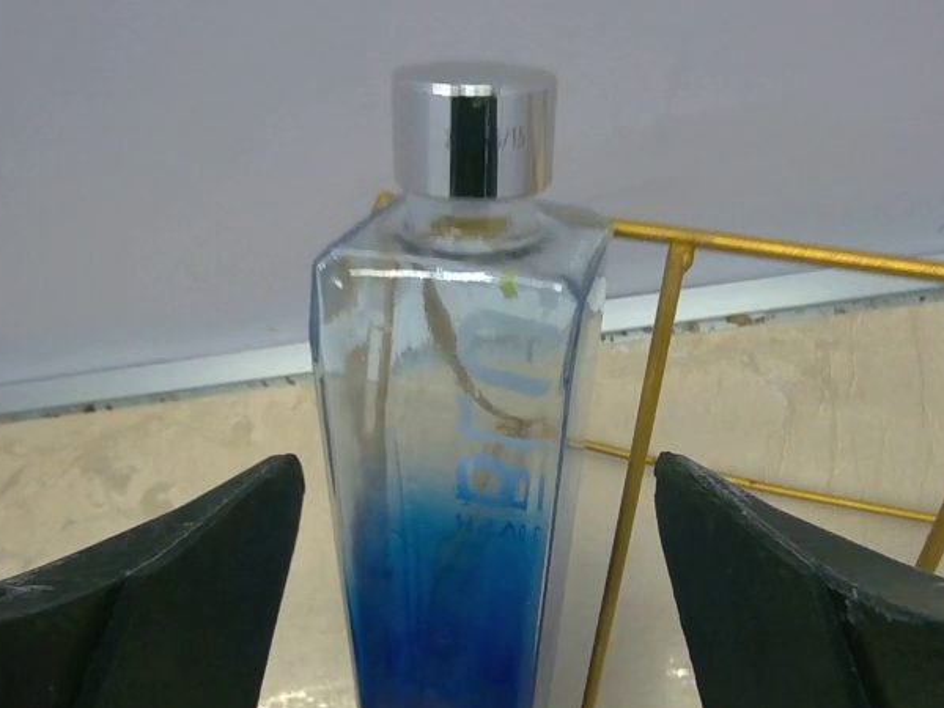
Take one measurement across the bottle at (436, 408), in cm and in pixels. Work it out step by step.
Real size: about 5.9 cm
Endpoints: (317, 398), (581, 421)
Apparent size = sqrt((581 - 317)^2 + (421 - 398)^2) = 265 px
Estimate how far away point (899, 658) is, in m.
0.06
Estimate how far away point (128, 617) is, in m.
0.07
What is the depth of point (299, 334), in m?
0.41
